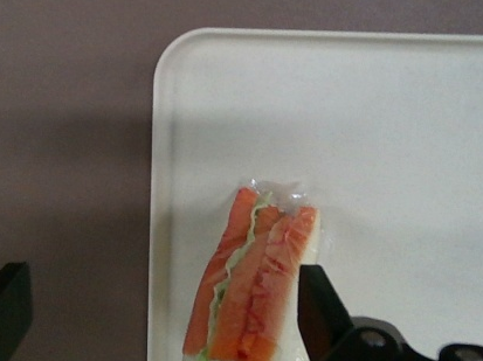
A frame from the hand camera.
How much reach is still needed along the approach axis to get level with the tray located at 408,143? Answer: about 111 millimeters
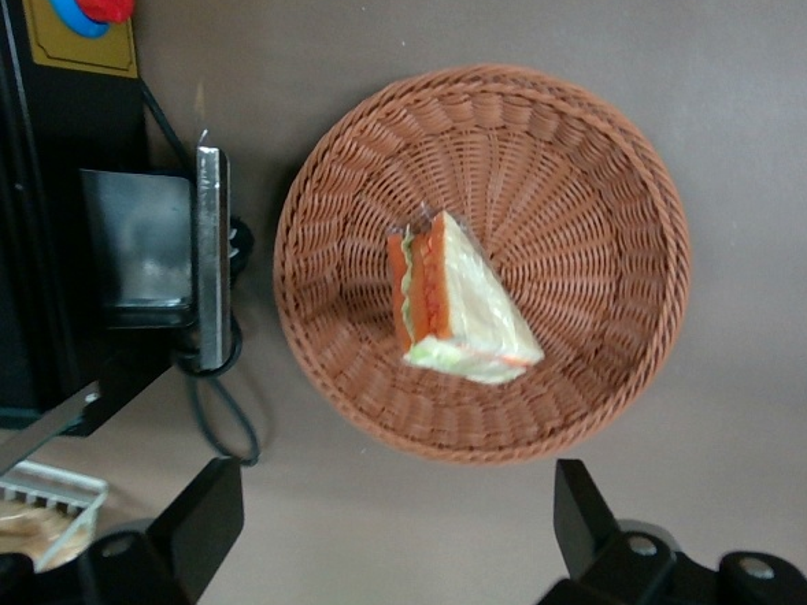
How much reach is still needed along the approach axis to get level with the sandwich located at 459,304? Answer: about 160 millimeters
